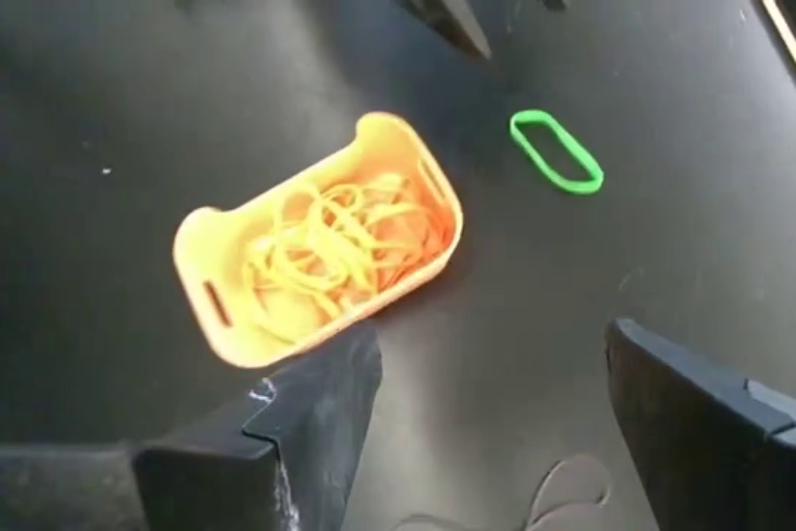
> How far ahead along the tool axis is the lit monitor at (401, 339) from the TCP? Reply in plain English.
This photo doesn't show any lit monitor.
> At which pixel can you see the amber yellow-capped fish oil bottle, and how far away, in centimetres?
I can't find the amber yellow-capped fish oil bottle in this picture.
> Where in the image do you see the orange basket, and how far from the camera (in centimetres)?
(326, 244), 31.3 cm
